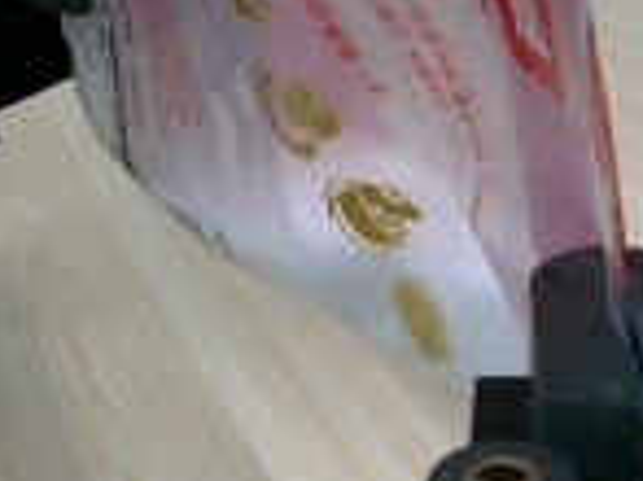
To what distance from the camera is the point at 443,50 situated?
0.457 feet

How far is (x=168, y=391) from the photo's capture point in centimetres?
37.0

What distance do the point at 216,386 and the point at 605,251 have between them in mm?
274

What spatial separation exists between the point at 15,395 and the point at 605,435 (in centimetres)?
35.1

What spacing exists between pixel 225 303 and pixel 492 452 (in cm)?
32.7

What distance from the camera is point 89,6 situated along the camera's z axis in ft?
0.743

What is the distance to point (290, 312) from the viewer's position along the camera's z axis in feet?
1.244

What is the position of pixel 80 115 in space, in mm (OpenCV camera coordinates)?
(-125, -67, 554)

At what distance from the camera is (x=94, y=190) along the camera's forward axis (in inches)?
19.32

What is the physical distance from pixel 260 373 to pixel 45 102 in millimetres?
282

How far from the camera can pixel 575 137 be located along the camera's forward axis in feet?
0.337

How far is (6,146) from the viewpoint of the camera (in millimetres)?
553

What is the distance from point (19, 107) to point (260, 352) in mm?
280

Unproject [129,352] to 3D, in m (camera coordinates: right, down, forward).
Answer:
(-0.072, 0.044, 0.393)

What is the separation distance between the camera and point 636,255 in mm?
113

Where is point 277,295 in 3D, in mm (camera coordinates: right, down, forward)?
(-15, 22, 391)

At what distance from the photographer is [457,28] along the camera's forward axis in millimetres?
129
